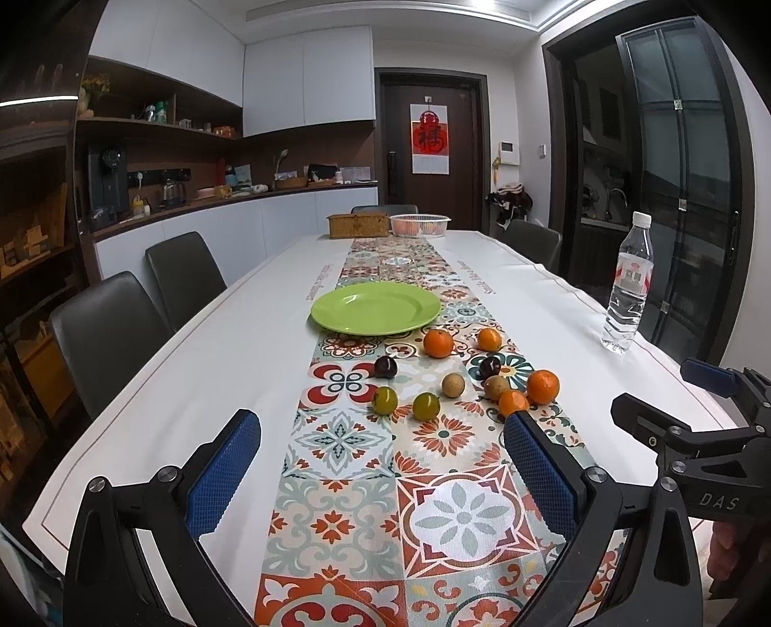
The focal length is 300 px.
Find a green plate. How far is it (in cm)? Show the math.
Pixel: (381, 307)
Opposite edges: (311, 308), (440, 308)
Apparent span = 440 - 311 = 129 px
Actual span ≈ 21.7 cm
Distance = focal length × actual span / apparent span = 300 × 21.7 / 129 = 50.5 cm
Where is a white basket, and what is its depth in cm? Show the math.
Pixel: (405, 225)
Opposite edges: (391, 225), (447, 225)
Apparent span = 447 - 391 = 56 px
Actual span ≈ 23.8 cm
Distance = focal length × actual span / apparent span = 300 × 23.8 / 56 = 127.5 cm
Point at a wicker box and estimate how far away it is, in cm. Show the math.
Pixel: (343, 225)
Opposite edges: (329, 226), (389, 224)
Apparent span = √((389 - 329)² + (226 - 224)²) = 60 px
Actual span ≈ 25.3 cm
Distance = focal length × actual span / apparent span = 300 × 25.3 / 60 = 126.5 cm
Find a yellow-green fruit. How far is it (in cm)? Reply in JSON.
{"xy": [427, 405], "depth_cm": 27.6}
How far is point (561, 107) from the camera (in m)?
1.355
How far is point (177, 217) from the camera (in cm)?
101.8
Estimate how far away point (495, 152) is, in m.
2.093
